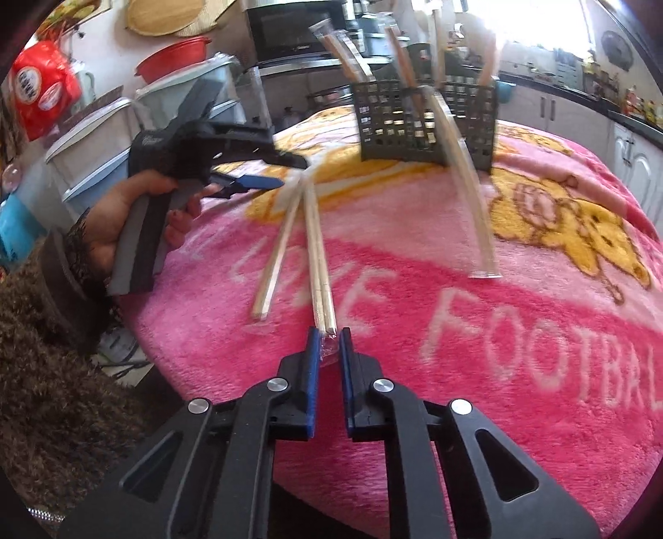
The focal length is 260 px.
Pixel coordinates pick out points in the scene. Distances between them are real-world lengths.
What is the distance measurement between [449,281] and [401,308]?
0.122ft

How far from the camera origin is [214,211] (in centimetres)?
28.5

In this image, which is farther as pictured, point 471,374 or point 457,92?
point 457,92

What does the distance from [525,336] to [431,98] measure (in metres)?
0.233

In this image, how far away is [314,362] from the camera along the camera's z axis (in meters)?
0.093

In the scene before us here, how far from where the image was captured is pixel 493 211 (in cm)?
18.9

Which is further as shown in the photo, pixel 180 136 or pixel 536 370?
pixel 180 136

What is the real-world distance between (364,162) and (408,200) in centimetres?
11.8

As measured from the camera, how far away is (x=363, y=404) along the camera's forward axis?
74mm

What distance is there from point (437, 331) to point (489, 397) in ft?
0.150

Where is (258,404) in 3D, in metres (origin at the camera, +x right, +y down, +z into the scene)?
(-0.021, 0.040, 0.068)

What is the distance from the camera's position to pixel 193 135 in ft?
0.521

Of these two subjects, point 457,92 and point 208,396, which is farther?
point 457,92

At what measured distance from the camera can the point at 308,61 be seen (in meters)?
0.746

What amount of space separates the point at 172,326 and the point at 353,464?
0.494 feet

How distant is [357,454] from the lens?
86mm

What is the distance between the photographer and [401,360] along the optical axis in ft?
0.379

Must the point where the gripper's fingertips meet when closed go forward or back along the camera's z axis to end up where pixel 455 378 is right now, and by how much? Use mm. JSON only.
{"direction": "back", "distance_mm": 28}

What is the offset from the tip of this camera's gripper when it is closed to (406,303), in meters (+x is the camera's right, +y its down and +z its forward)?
(0.043, -0.019, 0.010)

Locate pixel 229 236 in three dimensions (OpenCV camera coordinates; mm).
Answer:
(-96, -35, 231)

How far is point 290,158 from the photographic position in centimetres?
23.8

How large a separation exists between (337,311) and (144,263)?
155mm

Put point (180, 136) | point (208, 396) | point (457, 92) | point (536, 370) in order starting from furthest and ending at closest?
point (457, 92) > point (180, 136) > point (208, 396) > point (536, 370)

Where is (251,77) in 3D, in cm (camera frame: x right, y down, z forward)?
(-27.1, -68.1, 66.4)

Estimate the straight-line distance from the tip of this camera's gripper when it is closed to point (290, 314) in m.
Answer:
0.033

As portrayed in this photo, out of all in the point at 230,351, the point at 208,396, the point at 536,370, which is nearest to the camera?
the point at 536,370

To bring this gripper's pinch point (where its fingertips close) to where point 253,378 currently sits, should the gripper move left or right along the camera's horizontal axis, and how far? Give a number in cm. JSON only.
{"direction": "left", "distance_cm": 4.0}
